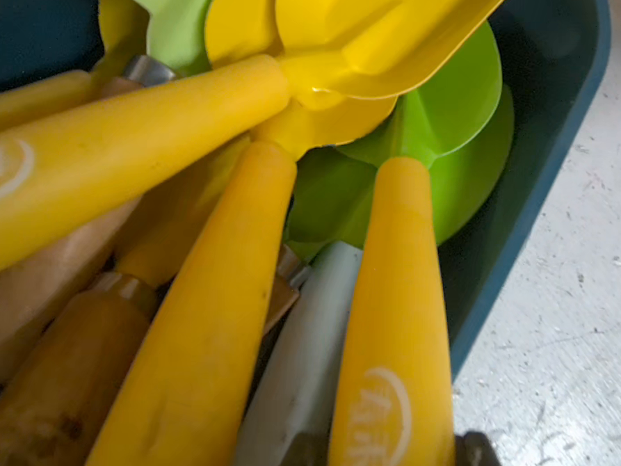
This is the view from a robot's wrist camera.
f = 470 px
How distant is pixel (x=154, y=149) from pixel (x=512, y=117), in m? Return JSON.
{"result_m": 0.122}
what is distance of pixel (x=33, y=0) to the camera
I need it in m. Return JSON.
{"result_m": 0.149}
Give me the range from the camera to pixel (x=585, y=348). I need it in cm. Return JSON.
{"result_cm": 19.4}
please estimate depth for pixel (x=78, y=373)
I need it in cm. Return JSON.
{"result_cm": 11.7}
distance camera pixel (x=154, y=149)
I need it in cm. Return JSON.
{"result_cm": 12.2}
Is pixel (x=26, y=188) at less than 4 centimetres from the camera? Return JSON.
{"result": false}
